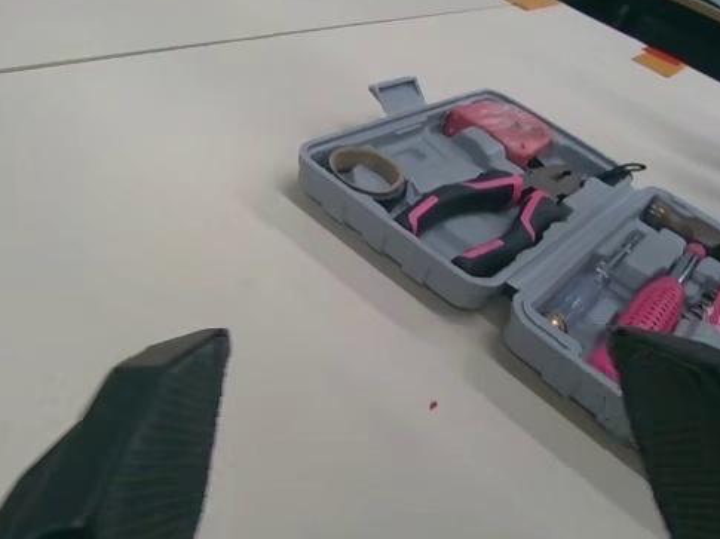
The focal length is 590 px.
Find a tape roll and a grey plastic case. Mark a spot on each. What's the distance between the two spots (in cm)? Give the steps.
Tape roll: pixel (346, 159), depth ~ 28.7 cm
Grey plastic case: pixel (432, 159), depth ~ 32.4 cm
Offset across the image ~ 4.7 cm
Depth offset = 32.4 - 28.7 = 3.7 cm
Total distance = sqrt(offset across the image**2 + depth offset**2) = sqrt(4.7**2 + 3.7**2) = 6.0 cm
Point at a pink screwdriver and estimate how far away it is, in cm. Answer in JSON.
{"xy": [656, 308], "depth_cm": 26.5}
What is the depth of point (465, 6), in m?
0.614
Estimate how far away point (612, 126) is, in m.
0.476
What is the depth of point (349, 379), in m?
0.208
